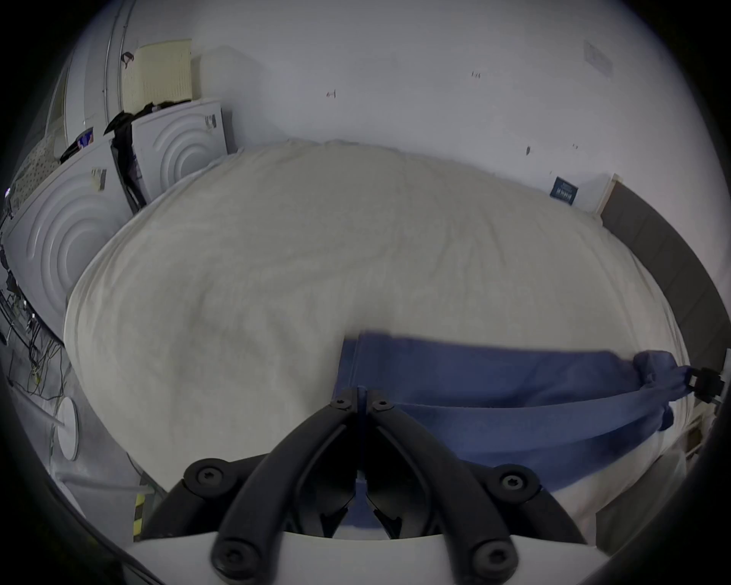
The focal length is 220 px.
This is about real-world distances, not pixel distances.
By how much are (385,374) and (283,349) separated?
9.7 cm

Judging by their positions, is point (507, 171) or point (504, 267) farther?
point (507, 171)

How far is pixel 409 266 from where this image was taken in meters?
0.278

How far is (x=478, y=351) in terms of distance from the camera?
201mm

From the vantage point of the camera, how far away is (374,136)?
87.6 centimetres

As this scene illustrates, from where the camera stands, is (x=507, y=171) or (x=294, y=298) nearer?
(x=294, y=298)

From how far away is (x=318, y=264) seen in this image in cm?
27.1

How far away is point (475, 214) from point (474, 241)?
0.391 feet

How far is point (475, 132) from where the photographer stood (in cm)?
74.3

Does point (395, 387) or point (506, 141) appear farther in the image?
point (506, 141)

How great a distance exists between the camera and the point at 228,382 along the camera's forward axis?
0.534ft

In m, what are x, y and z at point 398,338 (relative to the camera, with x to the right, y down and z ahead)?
(0.032, 0.044, 0.208)

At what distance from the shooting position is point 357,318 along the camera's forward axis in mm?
222

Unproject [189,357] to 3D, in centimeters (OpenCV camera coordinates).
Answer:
(-18.5, 6.6, 17.1)

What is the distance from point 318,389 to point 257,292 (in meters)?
0.137

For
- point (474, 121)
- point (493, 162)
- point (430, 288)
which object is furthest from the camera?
point (493, 162)

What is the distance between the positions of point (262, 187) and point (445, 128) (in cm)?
86.6

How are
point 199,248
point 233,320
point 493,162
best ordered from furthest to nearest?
1. point 493,162
2. point 199,248
3. point 233,320

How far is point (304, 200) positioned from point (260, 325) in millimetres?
281

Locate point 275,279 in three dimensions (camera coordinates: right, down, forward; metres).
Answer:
(-0.111, -0.017, 0.249)

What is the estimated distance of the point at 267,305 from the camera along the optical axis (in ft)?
0.734

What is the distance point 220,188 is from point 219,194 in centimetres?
5.1

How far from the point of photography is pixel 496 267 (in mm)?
294
